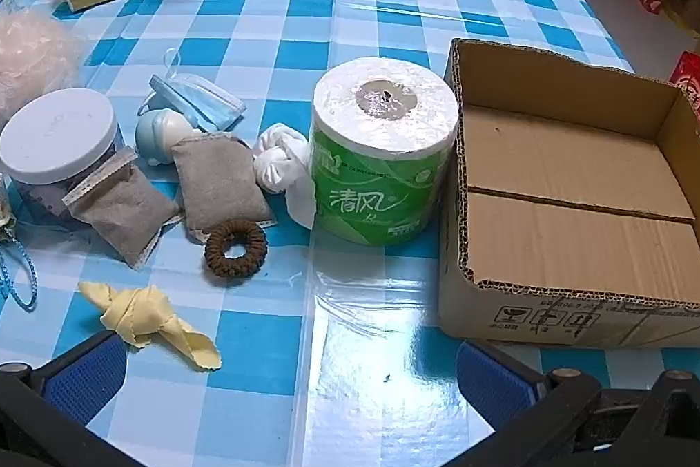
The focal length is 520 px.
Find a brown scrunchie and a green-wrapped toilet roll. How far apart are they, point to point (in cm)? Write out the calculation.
Brown scrunchie: at (228, 233), depth ≈ 36.1 cm
Green-wrapped toilet roll: at (385, 115), depth ≈ 31.5 cm
Offset across the image ≈ 12.8 cm
Depth offset = 36.1 − 31.5 = 4.6 cm
Total distance = √(offset across the image² + depth offset²) = √(12.8² + 4.6²) = 13.6 cm
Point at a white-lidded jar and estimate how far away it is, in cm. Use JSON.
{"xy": [59, 137], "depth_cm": 34.8}
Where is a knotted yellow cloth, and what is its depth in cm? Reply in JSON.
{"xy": [139, 314], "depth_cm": 31.2}
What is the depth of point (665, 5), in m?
2.268
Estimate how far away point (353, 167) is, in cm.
31.4
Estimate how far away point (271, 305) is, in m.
0.342
